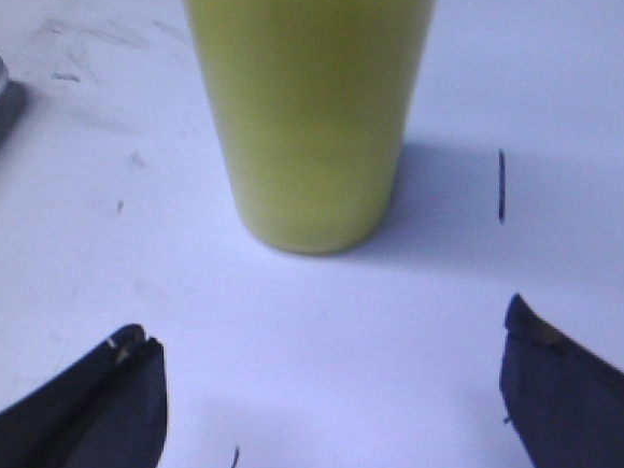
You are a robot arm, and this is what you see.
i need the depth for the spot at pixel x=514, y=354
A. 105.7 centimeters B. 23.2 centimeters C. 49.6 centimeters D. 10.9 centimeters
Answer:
D. 10.9 centimeters
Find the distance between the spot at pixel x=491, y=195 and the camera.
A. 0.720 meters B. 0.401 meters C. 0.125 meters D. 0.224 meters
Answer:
D. 0.224 meters
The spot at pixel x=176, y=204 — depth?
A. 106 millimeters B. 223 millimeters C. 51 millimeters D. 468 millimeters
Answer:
B. 223 millimeters
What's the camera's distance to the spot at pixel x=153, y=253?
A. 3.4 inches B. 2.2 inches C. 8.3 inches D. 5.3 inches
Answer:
C. 8.3 inches
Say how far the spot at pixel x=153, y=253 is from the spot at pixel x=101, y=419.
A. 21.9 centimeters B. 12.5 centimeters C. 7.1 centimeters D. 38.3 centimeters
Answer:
B. 12.5 centimeters
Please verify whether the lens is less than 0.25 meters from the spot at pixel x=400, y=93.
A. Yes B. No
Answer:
A. Yes
